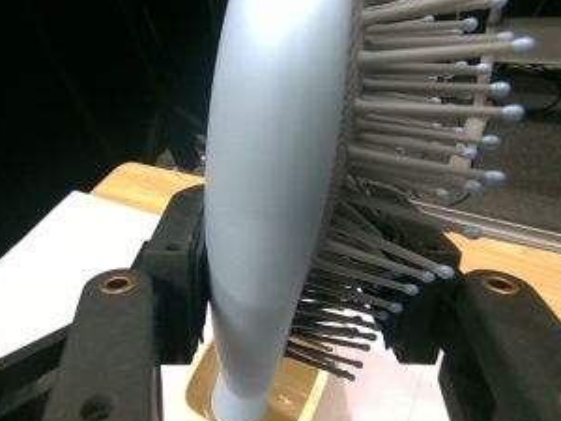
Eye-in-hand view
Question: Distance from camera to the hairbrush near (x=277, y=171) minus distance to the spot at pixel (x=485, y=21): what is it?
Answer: -1257 millimetres.

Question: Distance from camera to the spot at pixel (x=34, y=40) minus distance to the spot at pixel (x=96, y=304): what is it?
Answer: 1064 millimetres.

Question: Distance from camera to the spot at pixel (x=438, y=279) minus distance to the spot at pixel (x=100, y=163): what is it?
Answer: -1359 millimetres.

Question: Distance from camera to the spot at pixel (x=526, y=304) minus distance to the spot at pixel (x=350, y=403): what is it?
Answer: -245 millimetres.

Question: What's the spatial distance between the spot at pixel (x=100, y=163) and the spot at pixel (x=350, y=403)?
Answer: 1372 millimetres.

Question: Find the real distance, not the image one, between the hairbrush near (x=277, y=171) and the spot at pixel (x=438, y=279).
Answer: 43 millimetres.

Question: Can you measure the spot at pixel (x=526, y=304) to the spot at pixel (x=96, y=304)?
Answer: 72 millimetres.

